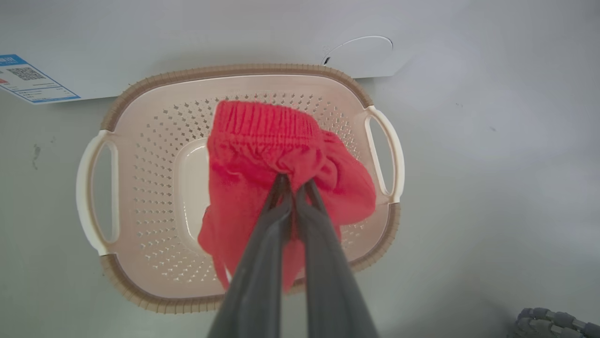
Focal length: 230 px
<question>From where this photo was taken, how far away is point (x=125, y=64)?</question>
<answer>297 millimetres</answer>
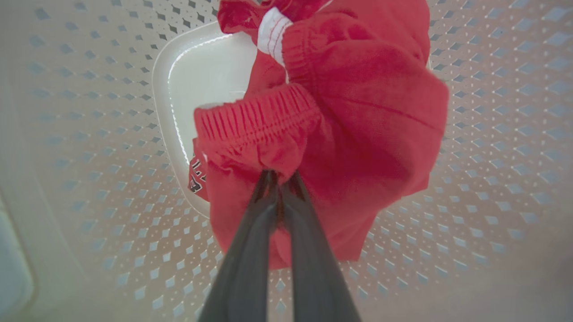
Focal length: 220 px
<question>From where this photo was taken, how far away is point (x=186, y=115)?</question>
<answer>208 millimetres</answer>
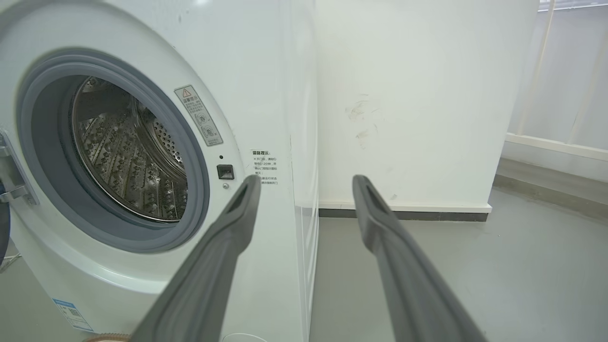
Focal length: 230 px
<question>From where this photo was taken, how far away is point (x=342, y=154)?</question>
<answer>931 millimetres</answer>
